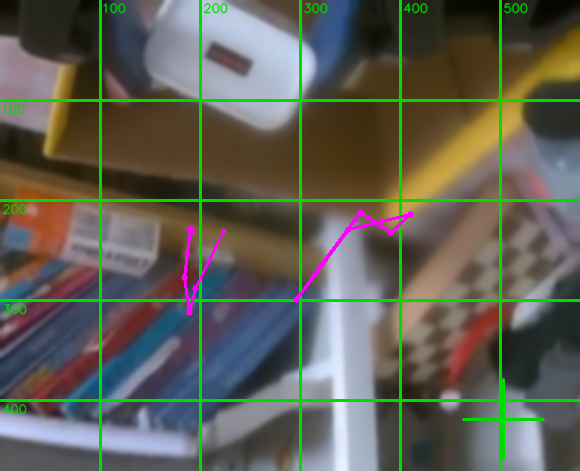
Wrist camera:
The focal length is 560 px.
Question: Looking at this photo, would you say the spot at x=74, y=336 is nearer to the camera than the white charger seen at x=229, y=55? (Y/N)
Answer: N

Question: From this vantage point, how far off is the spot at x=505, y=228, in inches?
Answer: 21.4

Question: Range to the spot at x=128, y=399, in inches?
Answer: 20.5

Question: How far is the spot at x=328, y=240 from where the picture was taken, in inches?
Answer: 24.9

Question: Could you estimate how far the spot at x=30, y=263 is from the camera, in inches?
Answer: 20.3

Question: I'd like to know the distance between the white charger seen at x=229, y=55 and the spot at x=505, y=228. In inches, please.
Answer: 18.7

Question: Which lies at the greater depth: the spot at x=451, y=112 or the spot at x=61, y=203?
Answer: spot at x=61, y=203

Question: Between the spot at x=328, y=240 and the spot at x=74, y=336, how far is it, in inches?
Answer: 11.5

